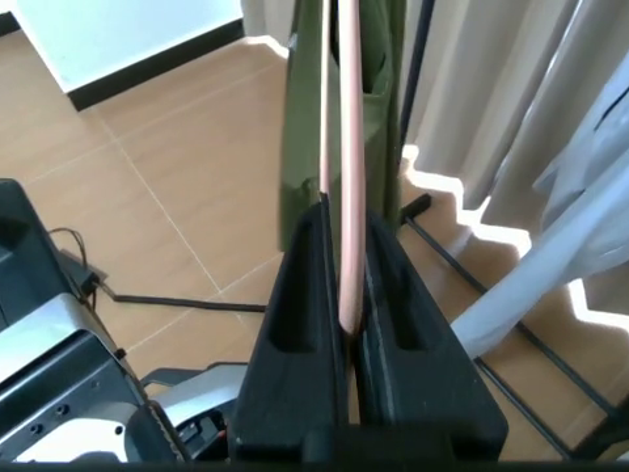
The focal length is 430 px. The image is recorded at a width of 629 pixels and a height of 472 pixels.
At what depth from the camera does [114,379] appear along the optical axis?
15.35 inches

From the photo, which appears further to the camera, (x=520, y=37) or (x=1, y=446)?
(x=520, y=37)

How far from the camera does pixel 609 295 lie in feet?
3.616

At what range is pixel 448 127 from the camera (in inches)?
46.50

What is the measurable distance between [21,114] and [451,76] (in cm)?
165.8

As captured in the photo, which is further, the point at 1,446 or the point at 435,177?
the point at 435,177

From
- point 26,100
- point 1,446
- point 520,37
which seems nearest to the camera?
point 1,446

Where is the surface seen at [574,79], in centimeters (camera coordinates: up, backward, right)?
(31.6, -85.7, 52.4)

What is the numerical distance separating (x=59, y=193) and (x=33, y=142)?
1.054 ft

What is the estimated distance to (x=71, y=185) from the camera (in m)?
1.466

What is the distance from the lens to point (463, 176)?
1287mm

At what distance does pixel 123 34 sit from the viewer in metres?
1.640

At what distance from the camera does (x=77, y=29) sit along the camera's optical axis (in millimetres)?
1527

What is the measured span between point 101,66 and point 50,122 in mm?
301

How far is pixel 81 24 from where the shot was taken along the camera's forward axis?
5.006 feet

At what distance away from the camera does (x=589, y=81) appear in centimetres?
84.0

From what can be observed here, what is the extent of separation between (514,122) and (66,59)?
1.572 m

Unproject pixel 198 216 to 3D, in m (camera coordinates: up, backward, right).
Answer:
(0.059, -1.353, -0.371)

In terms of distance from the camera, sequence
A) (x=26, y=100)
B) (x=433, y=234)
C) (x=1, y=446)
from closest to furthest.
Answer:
1. (x=1, y=446)
2. (x=433, y=234)
3. (x=26, y=100)

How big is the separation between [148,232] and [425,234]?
0.852 m

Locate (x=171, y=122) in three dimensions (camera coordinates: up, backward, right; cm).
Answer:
(42.7, -159.0, -54.1)

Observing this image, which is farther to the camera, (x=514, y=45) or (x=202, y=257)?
(x=202, y=257)

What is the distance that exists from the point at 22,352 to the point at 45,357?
0.022 m
